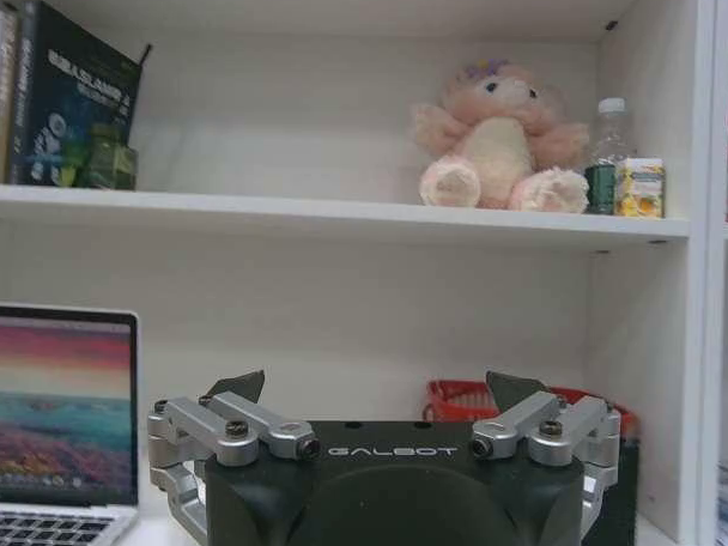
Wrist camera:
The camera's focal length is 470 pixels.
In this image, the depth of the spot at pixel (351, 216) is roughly 51.9 centimetres.
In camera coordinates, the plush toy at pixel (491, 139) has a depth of 63.6 centimetres.
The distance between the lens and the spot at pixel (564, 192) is 53.7 centimetres.
